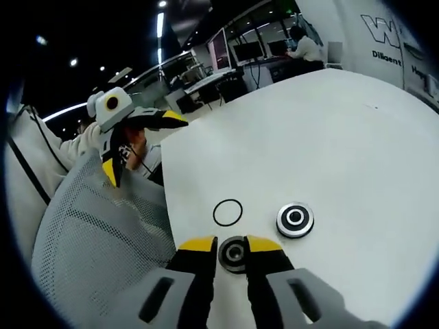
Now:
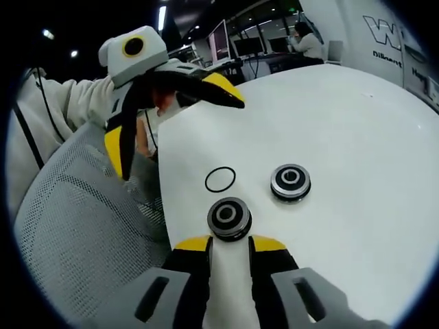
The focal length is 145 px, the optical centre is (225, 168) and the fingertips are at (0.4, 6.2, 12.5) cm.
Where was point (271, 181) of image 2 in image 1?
[277, 221]
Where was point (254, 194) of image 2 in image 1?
[261, 228]
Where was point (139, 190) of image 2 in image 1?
[148, 219]
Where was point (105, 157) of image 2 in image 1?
[109, 187]
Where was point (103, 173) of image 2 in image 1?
[110, 203]
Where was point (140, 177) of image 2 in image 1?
[146, 204]
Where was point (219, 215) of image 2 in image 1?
[228, 254]
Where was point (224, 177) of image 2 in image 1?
[231, 211]
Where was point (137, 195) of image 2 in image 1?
[146, 224]
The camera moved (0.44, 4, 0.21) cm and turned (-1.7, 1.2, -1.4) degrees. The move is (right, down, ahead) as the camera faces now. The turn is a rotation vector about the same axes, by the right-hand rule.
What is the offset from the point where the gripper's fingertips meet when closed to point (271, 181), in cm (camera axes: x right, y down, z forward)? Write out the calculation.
Match in image 1: (277, 221)
Lens distortion: too large to triangulate
Depth by eye ≈ 14.1 cm
Right of the camera ≈ 4.7 cm
Down from the camera ≈ 1.4 cm
Offset = (right, down, depth) - fingertips = (4.7, 1.4, 14.1) - (0.4, 6.2, 12.5) = (4.3, -4.8, 1.6) cm
If I closed now, would that point be between the fingertips? no
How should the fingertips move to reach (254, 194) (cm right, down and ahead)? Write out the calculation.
Match in image 1: (261, 228)
Lens distortion: too large to triangulate
Depth by eye ≈ 15.9 cm
Right of the camera = (x - centre x) * depth / focal length = (254 - 225) * 15.9 / 145 = 3.2 cm
Down from the camera = (y - centre y) * depth / focal length = (194 - 168) * 15.9 / 145 = 2.9 cm
Offset = (right, down, depth) - fingertips = (3.2, 2.9, 15.9) - (0.4, 6.2, 12.5) = (2.8, -3.3, 3.4) cm
If I closed now, would that point be between the fingertips? no
